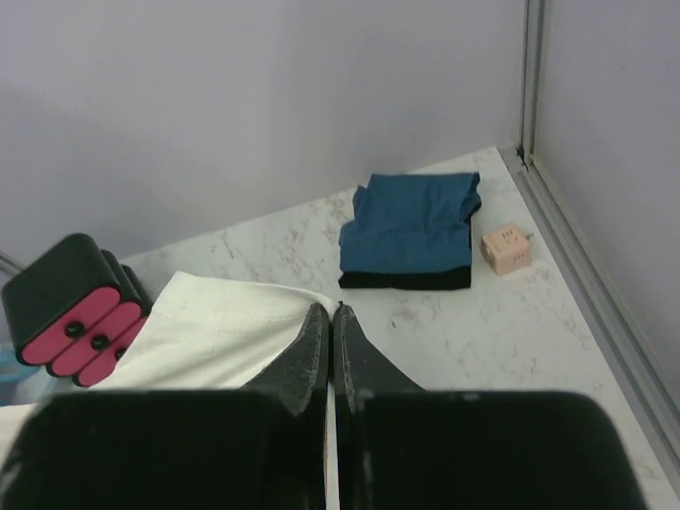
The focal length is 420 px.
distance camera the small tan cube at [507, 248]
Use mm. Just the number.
646
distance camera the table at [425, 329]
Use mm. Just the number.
673
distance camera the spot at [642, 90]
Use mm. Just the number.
465
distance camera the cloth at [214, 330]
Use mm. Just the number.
175
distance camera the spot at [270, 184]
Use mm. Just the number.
877
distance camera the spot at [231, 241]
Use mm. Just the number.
932
